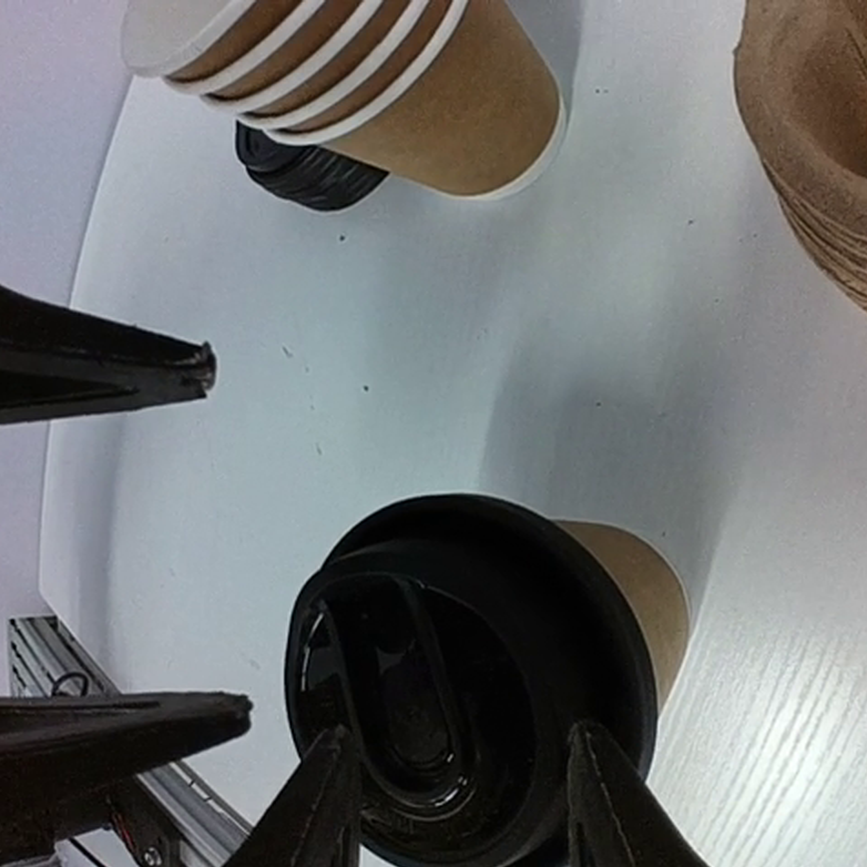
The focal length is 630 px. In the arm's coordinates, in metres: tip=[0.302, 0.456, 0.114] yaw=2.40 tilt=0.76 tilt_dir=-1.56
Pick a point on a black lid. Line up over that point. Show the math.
Black lid: pixel (316, 177)
Going straight down, the gripper lands at: (500, 732)
Error right in the image ≈ -0.132 m
Error up in the image ≈ 0.176 m
Image right, in the arm's axes = (cos(yaw), sin(yaw)) = (cos(2.40), sin(2.40)) = (-0.737, 0.675)
Image up, in the arm's axes = (-sin(yaw), cos(yaw)) = (-0.675, -0.737)
Move = error right × image right + error up × image up = -0.132 × (-0.737, 0.675) + 0.176 × (-0.675, -0.737) = (-0.022, -0.219) m
Target = tip + move = (0.302, 0.456) + (-0.022, -0.219) = (0.280, 0.237) m
Distance to move = √((-0.022)² + (-0.219)²) = 0.220 m
Lined up already (within 0.02 m)? 0.220 ≥ 0.02, so no
